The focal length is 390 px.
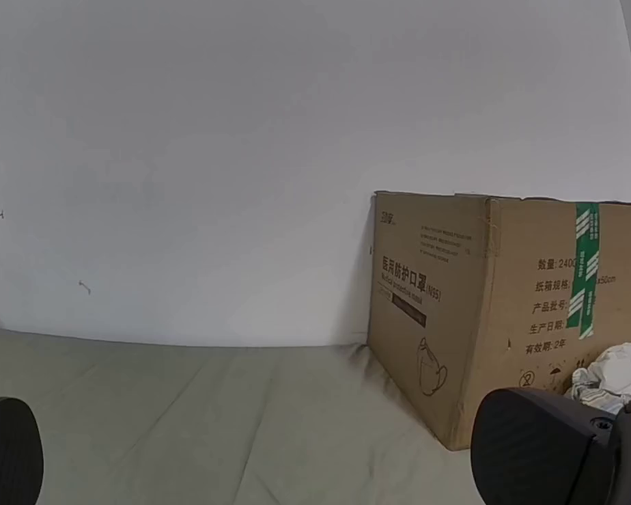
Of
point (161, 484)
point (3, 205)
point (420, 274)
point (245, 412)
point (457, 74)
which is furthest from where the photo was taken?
point (457, 74)

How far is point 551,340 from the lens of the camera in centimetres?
69.8

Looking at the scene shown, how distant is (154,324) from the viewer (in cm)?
116.3

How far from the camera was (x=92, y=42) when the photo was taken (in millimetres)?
980

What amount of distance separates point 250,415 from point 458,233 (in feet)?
1.907

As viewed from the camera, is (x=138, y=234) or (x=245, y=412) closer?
(x=245, y=412)

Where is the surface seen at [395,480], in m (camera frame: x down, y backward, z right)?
(0.407, -0.620, 0.151)

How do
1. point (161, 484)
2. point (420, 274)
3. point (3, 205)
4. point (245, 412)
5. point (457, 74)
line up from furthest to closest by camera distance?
point (457, 74) > point (3, 205) > point (420, 274) > point (245, 412) > point (161, 484)

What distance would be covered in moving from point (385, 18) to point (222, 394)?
1.248 meters

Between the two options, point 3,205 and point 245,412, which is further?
point 3,205

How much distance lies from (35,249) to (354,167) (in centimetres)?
108.3

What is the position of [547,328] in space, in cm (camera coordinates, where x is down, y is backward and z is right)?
(16.0, -69.1, 46.4)

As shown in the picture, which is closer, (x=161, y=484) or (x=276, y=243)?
(x=161, y=484)

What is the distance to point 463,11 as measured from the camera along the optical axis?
1.184 metres

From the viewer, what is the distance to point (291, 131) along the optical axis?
45.32 inches

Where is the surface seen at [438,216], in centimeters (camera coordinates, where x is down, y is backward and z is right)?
(-7.3, -82.5, 26.9)

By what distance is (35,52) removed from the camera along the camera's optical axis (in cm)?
94.0

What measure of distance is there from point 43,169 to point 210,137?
57.1 centimetres

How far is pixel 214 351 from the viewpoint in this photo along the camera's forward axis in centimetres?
114.2

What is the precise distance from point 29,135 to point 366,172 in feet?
3.684

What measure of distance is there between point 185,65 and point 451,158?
0.932m

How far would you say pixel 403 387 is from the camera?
3.181 ft

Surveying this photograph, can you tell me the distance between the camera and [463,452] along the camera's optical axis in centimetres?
69.3
